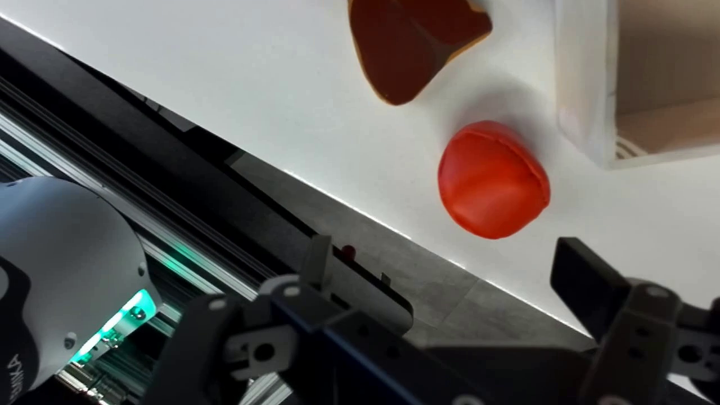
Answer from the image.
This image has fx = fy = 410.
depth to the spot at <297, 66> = 22.6 centimetres.
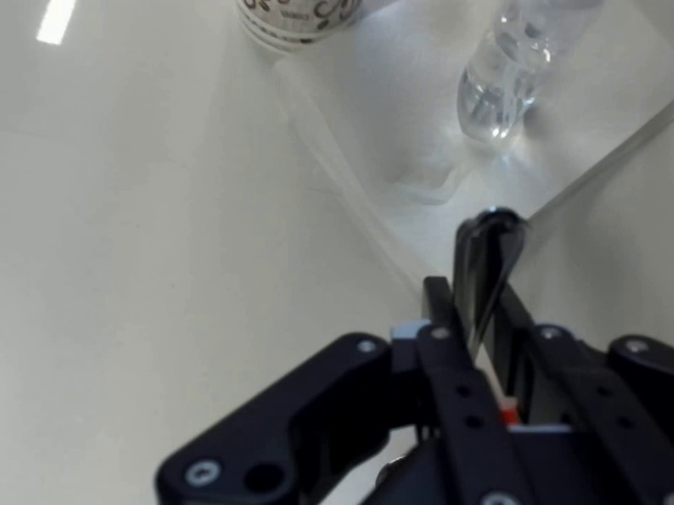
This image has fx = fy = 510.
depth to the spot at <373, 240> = 32.5 centimetres.
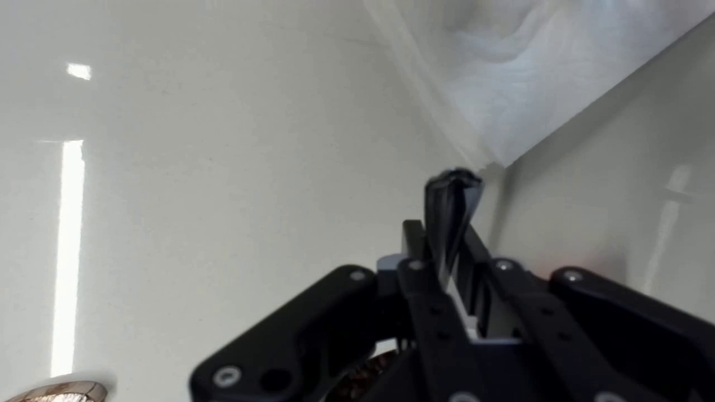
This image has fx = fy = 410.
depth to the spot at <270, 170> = 22.9 centimetres.
